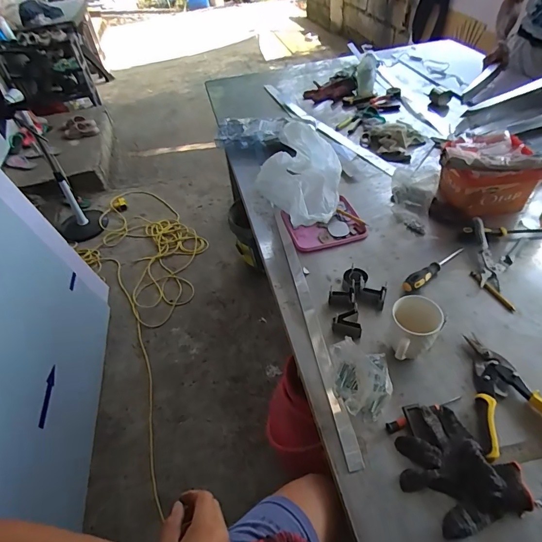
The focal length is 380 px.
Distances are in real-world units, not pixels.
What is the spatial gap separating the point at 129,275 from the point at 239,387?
0.914 meters

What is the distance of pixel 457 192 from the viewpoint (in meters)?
0.949

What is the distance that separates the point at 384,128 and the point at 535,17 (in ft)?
2.710

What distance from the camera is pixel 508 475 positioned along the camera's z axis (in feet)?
1.776

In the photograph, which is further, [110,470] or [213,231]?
[213,231]

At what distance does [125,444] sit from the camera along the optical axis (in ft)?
4.602

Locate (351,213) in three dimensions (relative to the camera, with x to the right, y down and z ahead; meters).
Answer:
(0.219, -0.157, 1.036)

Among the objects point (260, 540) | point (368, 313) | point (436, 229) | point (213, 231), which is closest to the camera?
point (260, 540)

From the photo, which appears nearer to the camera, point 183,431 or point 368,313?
point 368,313

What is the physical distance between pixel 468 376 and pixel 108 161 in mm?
2499

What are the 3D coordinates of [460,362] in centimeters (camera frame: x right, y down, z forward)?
(34.7, 16.6, 69.5)

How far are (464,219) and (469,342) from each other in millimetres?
366

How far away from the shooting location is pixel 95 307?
5.421ft

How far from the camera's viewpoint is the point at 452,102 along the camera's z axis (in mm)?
1395

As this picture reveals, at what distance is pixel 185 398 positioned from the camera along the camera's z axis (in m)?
1.483

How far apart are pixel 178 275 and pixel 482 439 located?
63.00 inches

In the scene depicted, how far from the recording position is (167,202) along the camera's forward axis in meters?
2.403

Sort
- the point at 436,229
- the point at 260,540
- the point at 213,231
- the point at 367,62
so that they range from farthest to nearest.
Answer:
the point at 213,231 > the point at 367,62 > the point at 436,229 > the point at 260,540

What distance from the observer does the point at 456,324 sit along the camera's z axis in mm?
746

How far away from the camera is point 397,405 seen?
2.149ft

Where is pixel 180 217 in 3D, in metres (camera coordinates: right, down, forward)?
(-0.537, -0.315, 2.254)

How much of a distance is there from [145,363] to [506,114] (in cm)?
166.4
